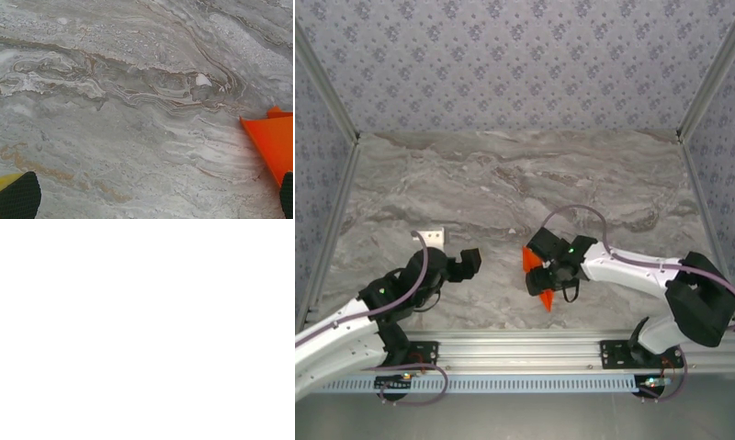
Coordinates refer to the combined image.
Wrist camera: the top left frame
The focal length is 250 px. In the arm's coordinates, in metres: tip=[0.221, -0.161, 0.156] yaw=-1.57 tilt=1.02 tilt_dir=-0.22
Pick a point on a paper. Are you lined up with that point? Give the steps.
Paper: at (283, 138)
Spot straight below the gripper: (102, 217)
Error right in the picture: about 0.183 m
Error up in the picture: about 0.080 m
Picture right, in the arm's axes = (cos(yaw), sin(yaw)) = (cos(-1.57), sin(-1.57)) = (0.001, -1.000)
Picture up, in the arm's axes = (-sin(yaw), cos(yaw)) = (1.000, 0.001)
Move = error right * picture right + error up * picture up = 0.183 * (0.001, -1.000) + 0.080 * (1.000, 0.001) = (0.080, -0.183) m
Goal = tip + move = (0.221, -0.161) + (0.080, -0.183) = (0.301, -0.344) m
Distance to move = sqrt(0.080^2 + (-0.183)^2) = 0.200 m
Lined up (within 0.02 m)? 0.200 >= 0.02, so no
